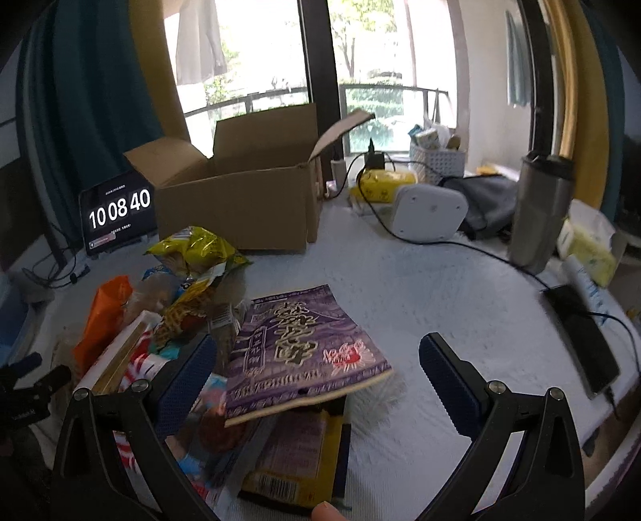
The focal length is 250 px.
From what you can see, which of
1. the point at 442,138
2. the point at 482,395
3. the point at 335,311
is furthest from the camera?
the point at 442,138

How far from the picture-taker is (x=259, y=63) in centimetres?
142.2

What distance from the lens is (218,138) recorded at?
1.766 feet

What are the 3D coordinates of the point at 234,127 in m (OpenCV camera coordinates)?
(-0.207, -0.342, 0.534)

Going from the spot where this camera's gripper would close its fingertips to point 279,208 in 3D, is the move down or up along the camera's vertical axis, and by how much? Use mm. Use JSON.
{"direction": "up", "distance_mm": 113}

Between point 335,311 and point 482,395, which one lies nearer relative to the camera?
point 482,395

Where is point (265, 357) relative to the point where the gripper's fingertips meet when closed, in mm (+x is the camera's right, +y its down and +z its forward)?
(-36, 27, 25)

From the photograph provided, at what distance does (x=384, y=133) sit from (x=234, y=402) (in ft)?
7.46

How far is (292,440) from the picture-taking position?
0.420 feet

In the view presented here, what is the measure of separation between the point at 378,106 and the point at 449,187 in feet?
6.04

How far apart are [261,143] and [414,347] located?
527 mm

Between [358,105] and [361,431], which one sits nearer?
[361,431]

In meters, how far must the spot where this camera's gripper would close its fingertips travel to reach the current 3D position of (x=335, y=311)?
0.10

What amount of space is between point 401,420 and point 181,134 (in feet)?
2.22

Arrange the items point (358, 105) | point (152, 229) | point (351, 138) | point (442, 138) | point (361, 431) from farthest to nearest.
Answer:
1. point (351, 138)
2. point (358, 105)
3. point (152, 229)
4. point (442, 138)
5. point (361, 431)

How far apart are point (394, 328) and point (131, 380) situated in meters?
0.24

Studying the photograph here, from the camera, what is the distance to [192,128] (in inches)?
66.95

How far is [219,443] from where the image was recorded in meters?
0.11

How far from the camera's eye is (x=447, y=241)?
1.152 feet

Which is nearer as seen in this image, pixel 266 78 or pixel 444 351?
pixel 444 351

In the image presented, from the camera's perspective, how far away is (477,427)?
5.4 centimetres

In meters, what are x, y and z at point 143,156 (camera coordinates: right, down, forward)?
(-0.339, -0.209, 0.363)

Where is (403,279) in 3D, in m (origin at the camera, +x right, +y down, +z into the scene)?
(0.110, 0.022, 0.301)

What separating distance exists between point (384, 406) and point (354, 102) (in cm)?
214.5

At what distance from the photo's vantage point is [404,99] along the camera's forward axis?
5.656ft

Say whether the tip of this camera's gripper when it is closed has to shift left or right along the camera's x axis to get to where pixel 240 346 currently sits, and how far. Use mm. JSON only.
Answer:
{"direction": "left", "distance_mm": 60}

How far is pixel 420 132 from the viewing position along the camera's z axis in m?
0.42
